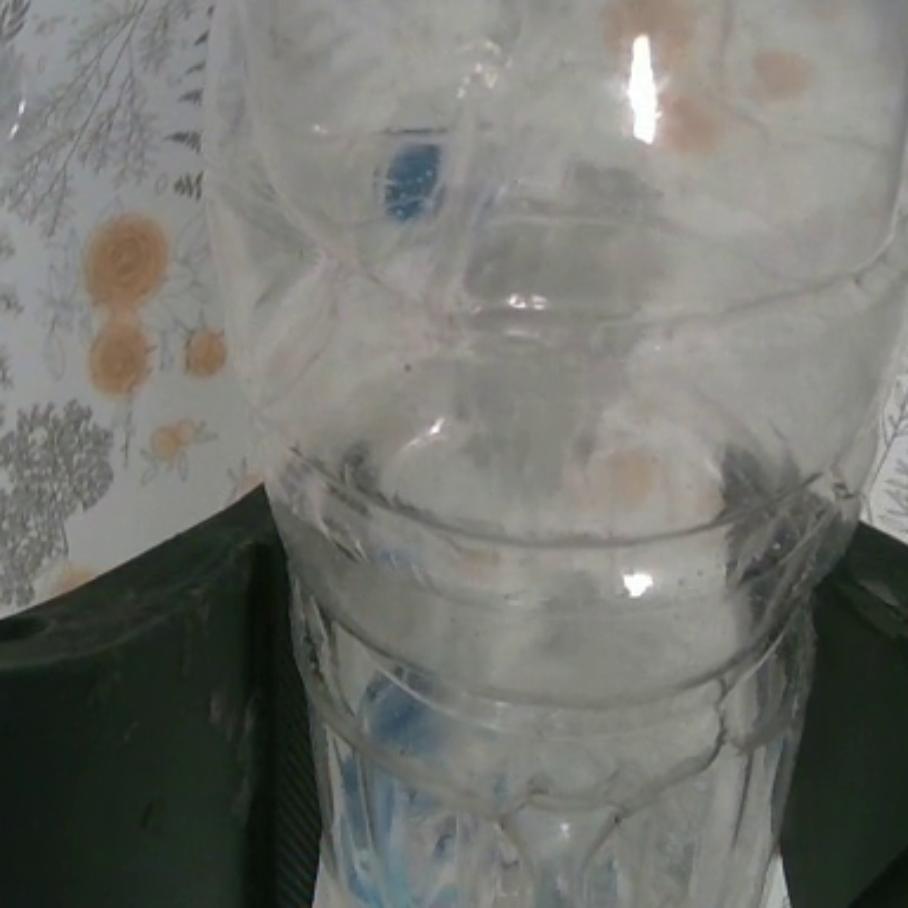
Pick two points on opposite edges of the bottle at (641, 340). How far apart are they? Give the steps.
Physical span ≈ 25.2 cm
Edges: (232, 340), (902, 340)
Apparent span = 902 − 232 = 670 px
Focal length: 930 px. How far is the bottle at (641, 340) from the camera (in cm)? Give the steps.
Depth = focal length × physical span ÷ apparent span = 930 × 25.2 ÷ 670 = 35.0 cm
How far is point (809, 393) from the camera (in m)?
0.33
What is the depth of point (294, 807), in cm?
10.4
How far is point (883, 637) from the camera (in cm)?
7.3
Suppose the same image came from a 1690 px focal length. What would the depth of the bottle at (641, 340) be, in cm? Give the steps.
Depth = focal length × physical span ÷ apparent span = 1690 × 25.2 ÷ 670 = 63.6 cm
